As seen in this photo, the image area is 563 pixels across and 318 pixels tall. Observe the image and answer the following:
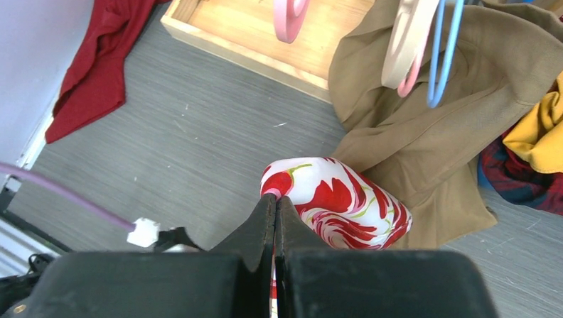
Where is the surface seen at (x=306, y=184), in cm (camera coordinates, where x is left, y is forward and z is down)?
(-1.5, 18.9, 1.6)

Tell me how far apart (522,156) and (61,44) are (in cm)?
84.4

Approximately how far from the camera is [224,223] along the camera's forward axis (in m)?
0.536

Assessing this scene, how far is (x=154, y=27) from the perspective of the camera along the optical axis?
2.097ft

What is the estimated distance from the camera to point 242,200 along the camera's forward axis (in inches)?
21.25

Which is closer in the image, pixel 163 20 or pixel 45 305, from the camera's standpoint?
pixel 45 305

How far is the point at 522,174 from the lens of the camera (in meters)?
0.373

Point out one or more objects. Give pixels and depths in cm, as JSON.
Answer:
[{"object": "skirt", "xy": [342, 202], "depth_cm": 21.7}]

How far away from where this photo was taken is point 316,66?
56.8 centimetres

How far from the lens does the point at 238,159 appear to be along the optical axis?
0.556 meters

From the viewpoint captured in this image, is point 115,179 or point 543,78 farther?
point 115,179

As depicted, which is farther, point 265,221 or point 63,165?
point 63,165

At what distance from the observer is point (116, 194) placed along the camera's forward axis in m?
0.574

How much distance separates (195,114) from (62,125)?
0.281m

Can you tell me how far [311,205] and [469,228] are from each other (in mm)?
395

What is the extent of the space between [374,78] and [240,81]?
256 mm

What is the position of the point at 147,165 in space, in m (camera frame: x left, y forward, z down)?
(0.253, 0.577, 0.013)

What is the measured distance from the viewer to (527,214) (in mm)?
474
